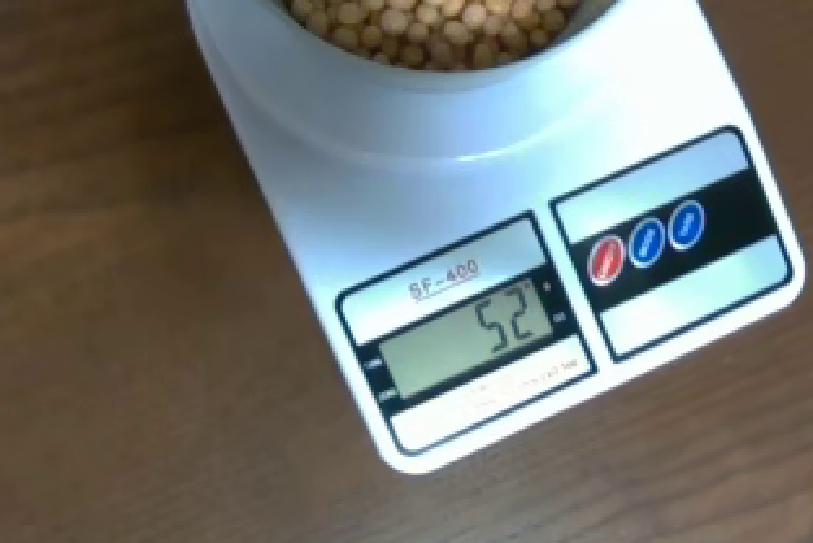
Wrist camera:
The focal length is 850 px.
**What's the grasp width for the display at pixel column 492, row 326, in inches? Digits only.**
0.8

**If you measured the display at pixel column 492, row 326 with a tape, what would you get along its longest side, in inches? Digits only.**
2.0

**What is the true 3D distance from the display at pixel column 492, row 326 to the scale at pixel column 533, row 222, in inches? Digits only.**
1.4

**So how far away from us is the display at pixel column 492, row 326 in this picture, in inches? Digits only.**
10.4

